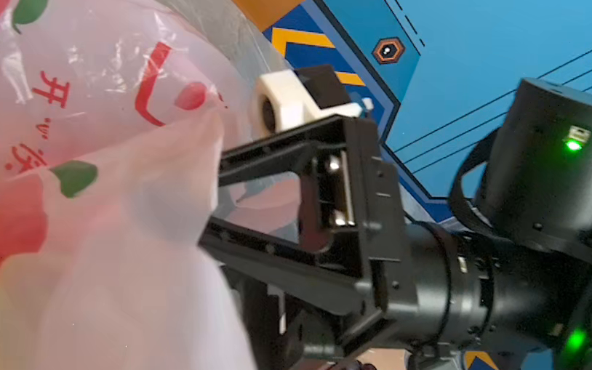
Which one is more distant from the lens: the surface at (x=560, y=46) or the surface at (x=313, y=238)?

Between the surface at (x=560, y=46) and the surface at (x=313, y=238), the more distant from the lens is the surface at (x=560, y=46).

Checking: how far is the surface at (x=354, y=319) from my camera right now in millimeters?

Looking through the camera, the surface at (x=354, y=319) is about 190 millimetres away.

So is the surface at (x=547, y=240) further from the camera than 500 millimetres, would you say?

no

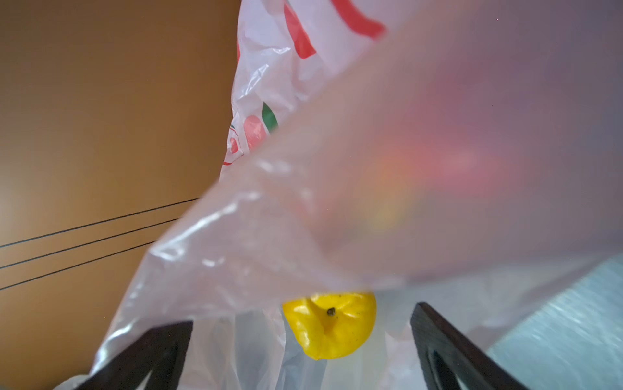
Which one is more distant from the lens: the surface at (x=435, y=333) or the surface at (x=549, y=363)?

Between the surface at (x=435, y=333) and the surface at (x=549, y=363), the more distant from the lens is the surface at (x=549, y=363).

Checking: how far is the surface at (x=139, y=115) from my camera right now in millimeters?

Looking through the camera, the surface at (x=139, y=115) is about 367 millimetres away.

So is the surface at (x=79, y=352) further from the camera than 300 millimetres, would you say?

yes

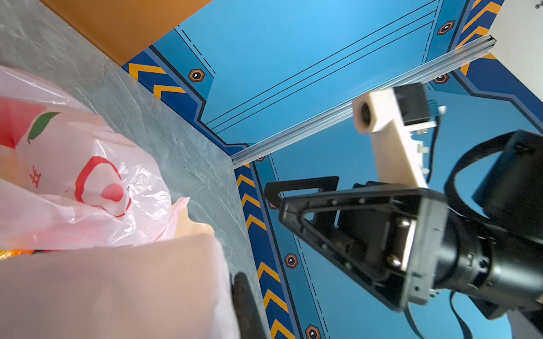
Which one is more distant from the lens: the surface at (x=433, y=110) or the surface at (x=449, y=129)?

Between the surface at (x=433, y=110) and the surface at (x=449, y=129), the more distant from the lens is the surface at (x=449, y=129).

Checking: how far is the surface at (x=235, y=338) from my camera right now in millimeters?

Looking through the camera, the surface at (x=235, y=338) is about 64 millimetres away.

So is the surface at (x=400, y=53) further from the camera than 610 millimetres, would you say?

yes

